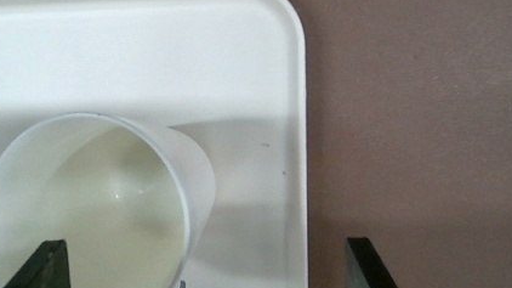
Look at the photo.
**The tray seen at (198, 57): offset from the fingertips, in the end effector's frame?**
0.8 centimetres left / 5.9 centimetres up / 8.2 centimetres forward.

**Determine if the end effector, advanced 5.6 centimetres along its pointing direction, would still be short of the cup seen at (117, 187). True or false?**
True.

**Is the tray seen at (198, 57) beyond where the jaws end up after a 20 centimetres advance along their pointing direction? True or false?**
False.

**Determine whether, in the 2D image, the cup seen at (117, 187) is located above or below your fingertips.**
Above.

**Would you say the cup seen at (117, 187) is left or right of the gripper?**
Left.

